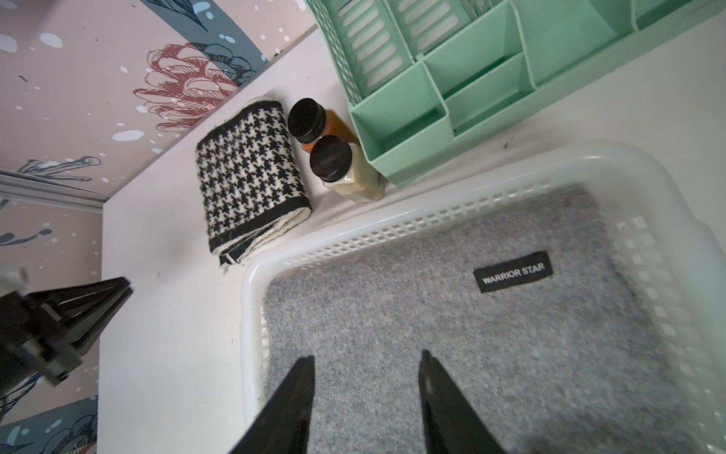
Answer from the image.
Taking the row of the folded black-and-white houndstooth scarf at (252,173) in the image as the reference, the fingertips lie below it.
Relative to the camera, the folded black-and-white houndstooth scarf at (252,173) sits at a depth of 14.9 inches.
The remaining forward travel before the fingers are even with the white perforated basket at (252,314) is 5.3 inches.
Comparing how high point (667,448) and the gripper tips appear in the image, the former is lower.
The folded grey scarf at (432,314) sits 5.1 inches from the gripper's fingertips.
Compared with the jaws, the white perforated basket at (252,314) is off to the left.
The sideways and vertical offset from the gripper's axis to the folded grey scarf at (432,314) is 2.2 inches right and 2.6 inches down.
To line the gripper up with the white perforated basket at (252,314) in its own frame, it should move 4.6 inches left and 4.2 inches down.
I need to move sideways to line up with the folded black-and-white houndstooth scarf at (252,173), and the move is 6.6 inches left.
